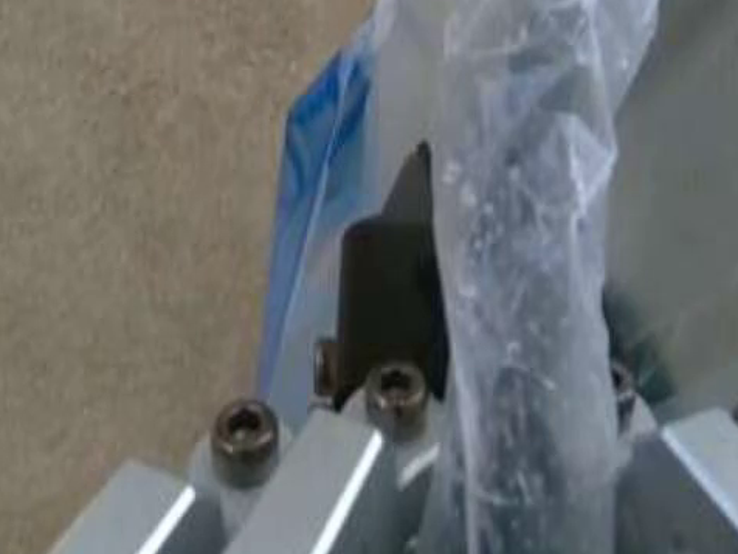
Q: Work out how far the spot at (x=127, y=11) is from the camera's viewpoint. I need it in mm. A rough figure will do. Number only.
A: 443
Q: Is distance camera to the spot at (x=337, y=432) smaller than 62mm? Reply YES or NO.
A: NO
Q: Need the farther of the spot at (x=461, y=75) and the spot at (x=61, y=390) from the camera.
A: spot at (x=61, y=390)
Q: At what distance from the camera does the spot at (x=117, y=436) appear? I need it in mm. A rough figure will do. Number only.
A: 402
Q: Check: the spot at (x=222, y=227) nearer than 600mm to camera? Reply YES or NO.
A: YES
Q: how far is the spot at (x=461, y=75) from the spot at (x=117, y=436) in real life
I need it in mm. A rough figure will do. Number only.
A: 343
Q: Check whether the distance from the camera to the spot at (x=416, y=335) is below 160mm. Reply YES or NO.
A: YES
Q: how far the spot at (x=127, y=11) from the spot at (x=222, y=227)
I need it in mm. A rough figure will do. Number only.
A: 112
